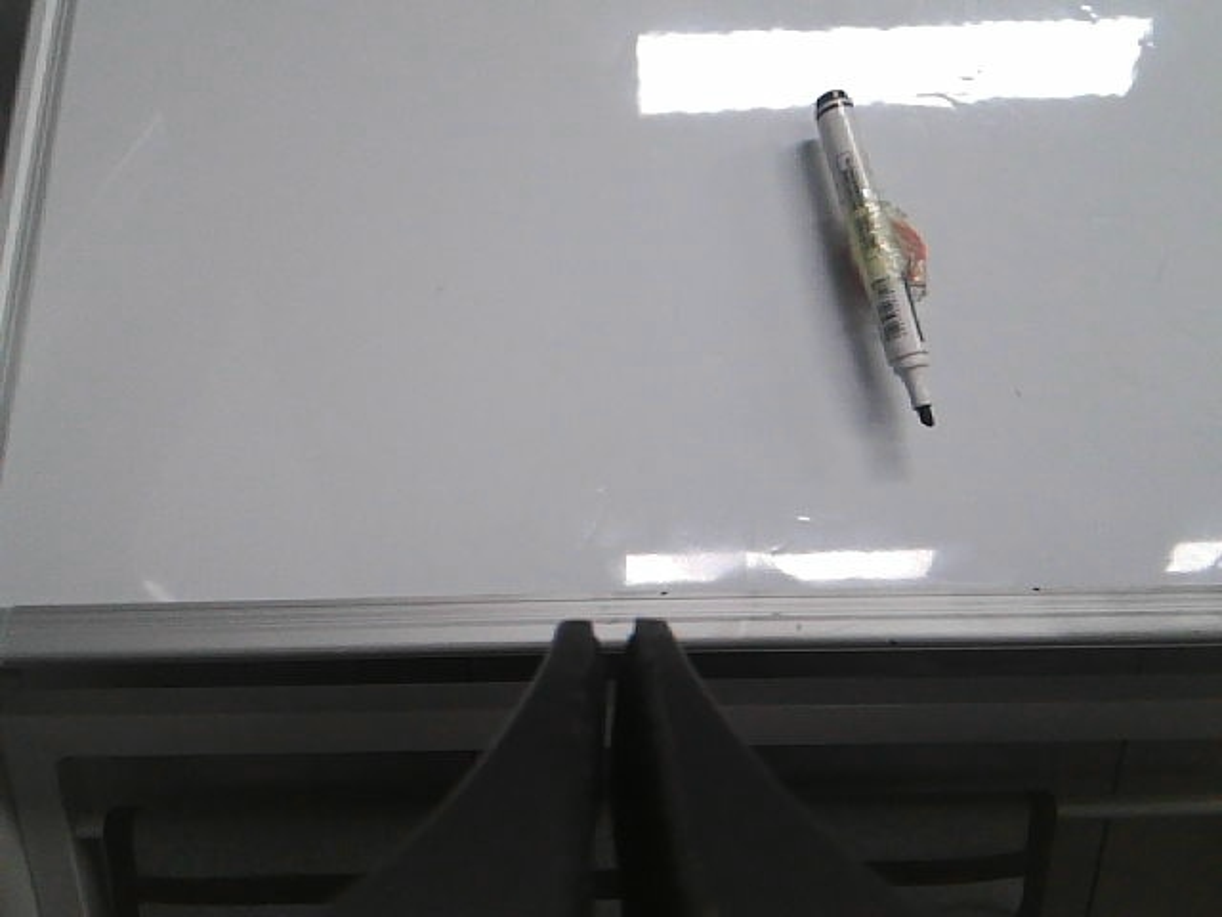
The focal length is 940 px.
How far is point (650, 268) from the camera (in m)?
0.37
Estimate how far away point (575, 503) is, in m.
0.35
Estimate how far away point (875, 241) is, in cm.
35.3
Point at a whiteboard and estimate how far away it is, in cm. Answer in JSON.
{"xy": [430, 297], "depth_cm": 36.6}
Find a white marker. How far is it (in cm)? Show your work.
Location: (881, 258)
Endpoints: (855, 267), (902, 251)
Size in pixels = √((902 − 855)² + (267 − 251)²) = 50 px
Real size ≈ 1.8 cm
Distance from the camera = focal length × real size ÷ size in pixels = 940 × 1.8 ÷ 50 = 33.8 cm
